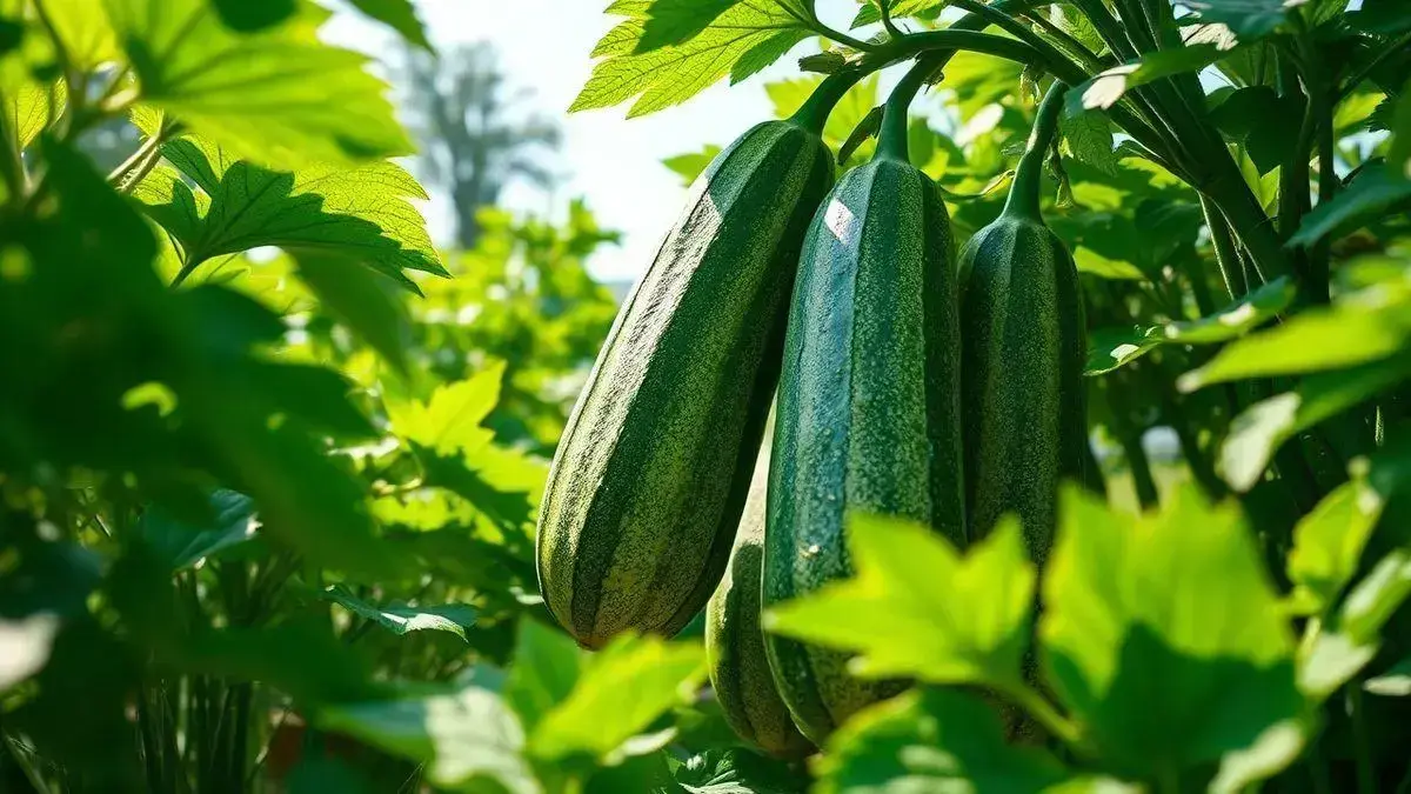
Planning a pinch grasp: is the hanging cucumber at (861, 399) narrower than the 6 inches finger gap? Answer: Yes
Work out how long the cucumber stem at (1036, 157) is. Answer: 2.9 inches
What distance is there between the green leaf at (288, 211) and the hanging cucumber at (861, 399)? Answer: 10.9 inches
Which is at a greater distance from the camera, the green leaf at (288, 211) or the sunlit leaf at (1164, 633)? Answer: The green leaf
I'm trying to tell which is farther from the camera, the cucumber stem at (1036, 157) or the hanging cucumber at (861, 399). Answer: The cucumber stem
